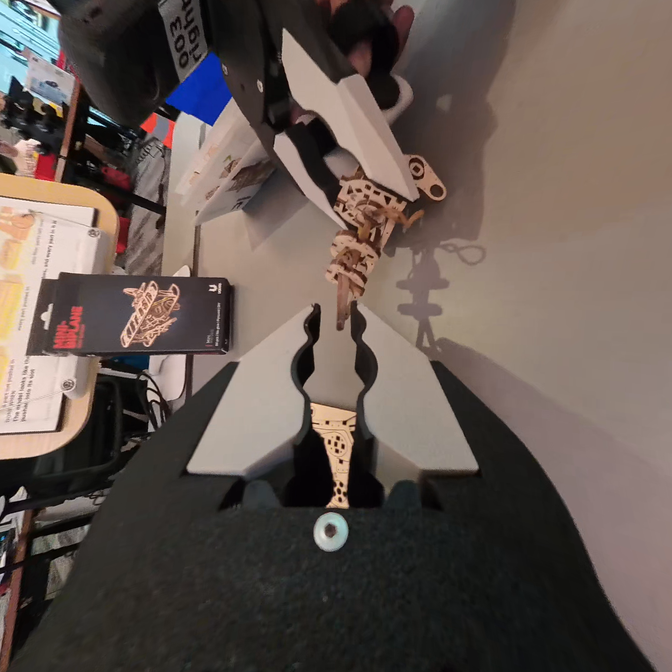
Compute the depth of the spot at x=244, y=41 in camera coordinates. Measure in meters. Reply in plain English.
The distance from the camera to the spot at x=244, y=41 is 0.158 meters.
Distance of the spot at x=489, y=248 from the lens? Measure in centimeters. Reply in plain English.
The estimated depth of the spot at x=489, y=248 from the camera is 16.8 centimeters.
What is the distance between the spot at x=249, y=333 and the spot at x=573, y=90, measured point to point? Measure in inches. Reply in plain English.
The distance from the spot at x=249, y=333 to the spot at x=573, y=90 is 12.5 inches.
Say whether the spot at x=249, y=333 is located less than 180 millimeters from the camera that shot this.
nope
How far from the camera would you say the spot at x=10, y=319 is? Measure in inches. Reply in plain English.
Seen from the camera, the spot at x=10, y=319 lies at a depth of 12.8 inches.
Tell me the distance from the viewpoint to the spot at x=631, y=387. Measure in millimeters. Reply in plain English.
The z-distance from the camera to the spot at x=631, y=387 is 122 millimeters.
